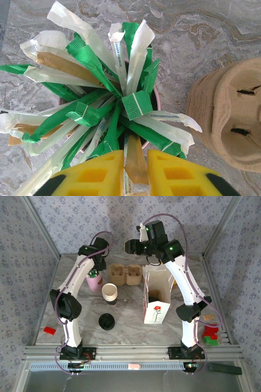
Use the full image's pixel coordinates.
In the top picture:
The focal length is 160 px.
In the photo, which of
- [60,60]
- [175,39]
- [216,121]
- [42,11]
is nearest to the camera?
[60,60]

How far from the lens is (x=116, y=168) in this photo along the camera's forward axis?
0.068 m

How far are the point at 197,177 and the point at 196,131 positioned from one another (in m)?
0.154

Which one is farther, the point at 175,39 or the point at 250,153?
the point at 175,39

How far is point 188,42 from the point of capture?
0.980 ft

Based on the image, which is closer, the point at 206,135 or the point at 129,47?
the point at 129,47

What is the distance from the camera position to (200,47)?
11.61 inches

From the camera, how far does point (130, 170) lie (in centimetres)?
9.3

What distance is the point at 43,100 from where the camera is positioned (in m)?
0.340

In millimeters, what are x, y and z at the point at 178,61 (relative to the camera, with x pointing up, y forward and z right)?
(68, 300, 85)

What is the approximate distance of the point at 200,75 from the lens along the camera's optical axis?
293 millimetres

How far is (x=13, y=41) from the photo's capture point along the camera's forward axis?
14.07 inches

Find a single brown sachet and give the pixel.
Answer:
[136,163]

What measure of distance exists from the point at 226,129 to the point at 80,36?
0.600ft

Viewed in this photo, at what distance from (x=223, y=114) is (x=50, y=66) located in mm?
154

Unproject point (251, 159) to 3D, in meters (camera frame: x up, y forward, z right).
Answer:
(-0.057, 0.148, 0.111)

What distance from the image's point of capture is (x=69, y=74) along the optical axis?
0.140 metres

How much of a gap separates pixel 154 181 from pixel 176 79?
0.257 m
